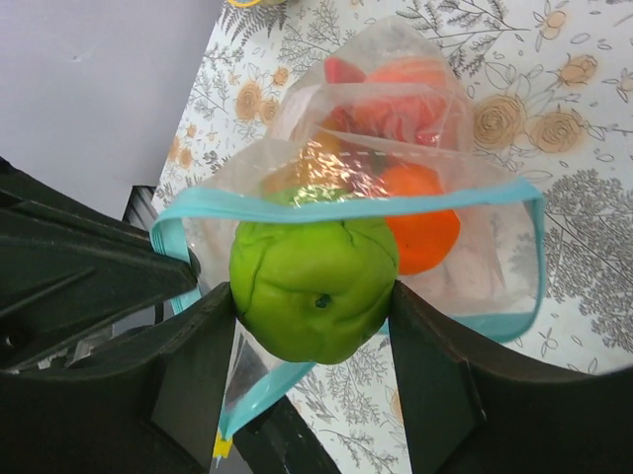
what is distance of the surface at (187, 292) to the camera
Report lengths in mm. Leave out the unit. 167
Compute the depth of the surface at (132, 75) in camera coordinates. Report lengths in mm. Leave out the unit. 501
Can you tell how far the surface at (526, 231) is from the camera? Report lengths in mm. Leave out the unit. 268
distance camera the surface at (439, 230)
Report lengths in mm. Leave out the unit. 251
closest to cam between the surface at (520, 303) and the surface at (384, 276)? surface at (384, 276)
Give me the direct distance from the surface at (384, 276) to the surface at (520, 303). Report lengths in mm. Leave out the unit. 191
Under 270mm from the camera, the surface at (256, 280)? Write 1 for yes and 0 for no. 1
